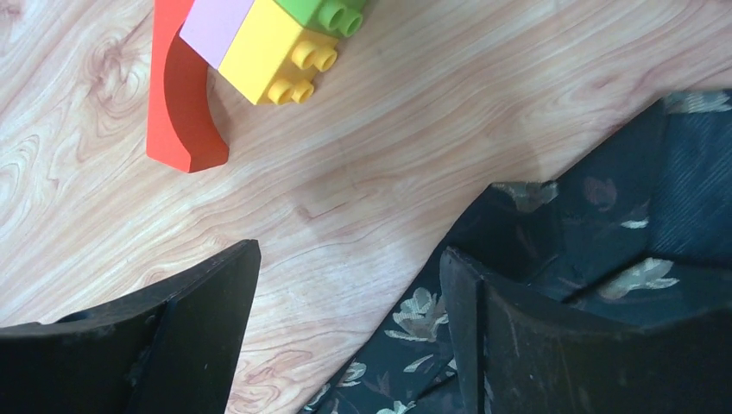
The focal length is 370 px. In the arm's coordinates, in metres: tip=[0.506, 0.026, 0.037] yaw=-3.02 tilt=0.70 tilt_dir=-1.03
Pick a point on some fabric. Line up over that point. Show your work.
Fabric: at (606, 236)
Spot straight below the gripper: (362, 235)
Error right in the picture: about 0.092 m
Error up in the picture: about 0.011 m
Picture right, in the arm's axes = (cos(yaw), sin(yaw)) = (cos(-3.02), sin(-3.02)) = (-0.993, -0.121)
Picture up, in the arm's axes = (-sin(yaw), cos(yaw)) = (0.121, -0.993)
Move = error right * picture right + error up * picture up = 0.092 * (-0.993, -0.121) + 0.011 * (0.121, -0.993) = (-0.090, -0.022) m
Target = tip + move = (0.506, 0.026) + (-0.090, -0.022) = (0.416, 0.004) m
Distance to move = sqrt((-0.090)^2 + (-0.022)^2) = 0.093 m
Lined up before the move (within 0.02 m)? 0.093 >= 0.02, so no
